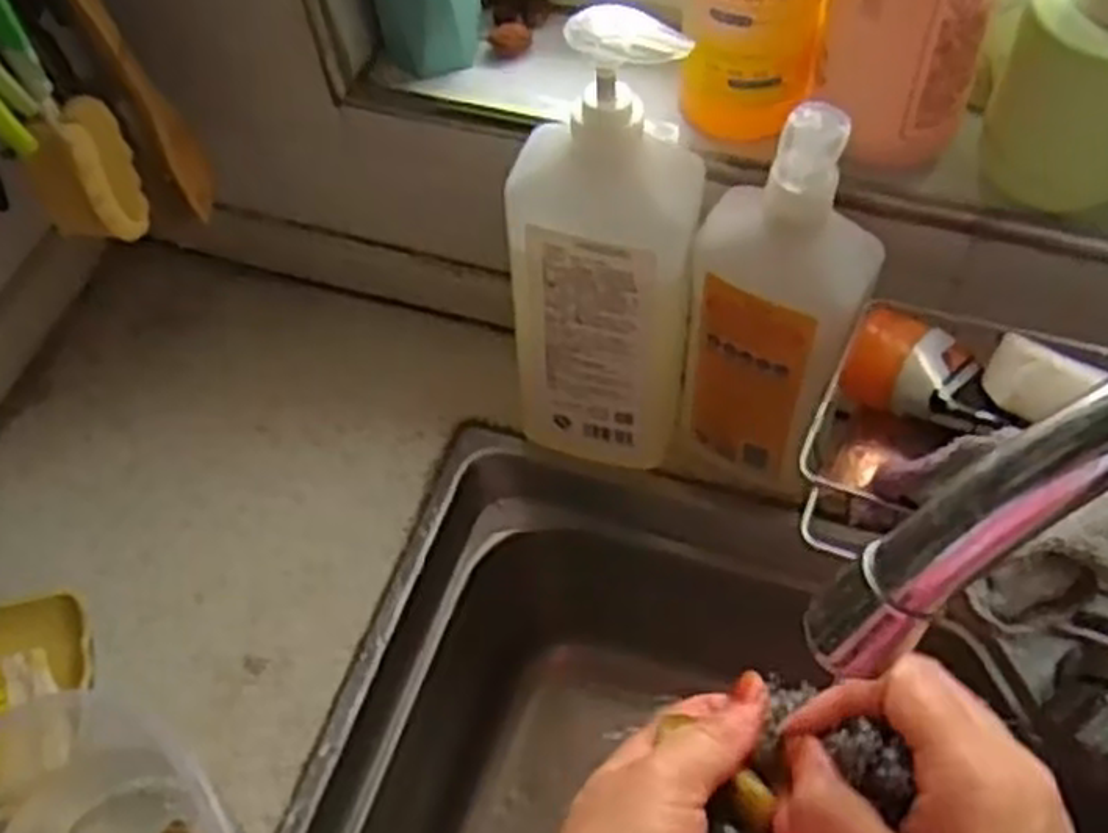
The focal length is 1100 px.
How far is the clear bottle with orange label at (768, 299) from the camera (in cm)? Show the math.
Edge pixels: (837, 107), (700, 478)
Real span ≈ 20.8 cm
Span in pixels = √((837 − 700)² + (478 − 107)²) = 395 px
Depth = focal length × real span / span in pixels = 1100 × 20.8 / 395 = 57.9 cm
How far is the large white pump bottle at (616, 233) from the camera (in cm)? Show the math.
Edge pixels: (628, 5), (572, 456)
Real span ≈ 24.5 cm
Span in pixels = √((628 − 572)² + (456 − 5)²) = 454 px
Depth = focal length × real span / span in pixels = 1100 × 24.5 / 454 = 59.4 cm
